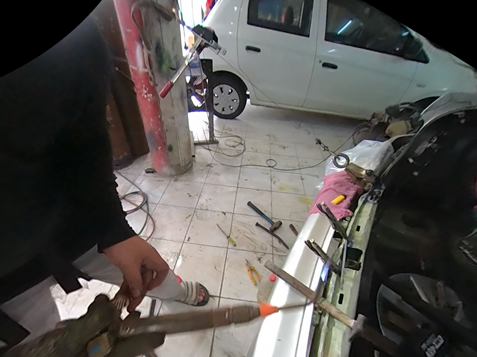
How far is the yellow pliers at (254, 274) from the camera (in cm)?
124.1
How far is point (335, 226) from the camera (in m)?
0.664
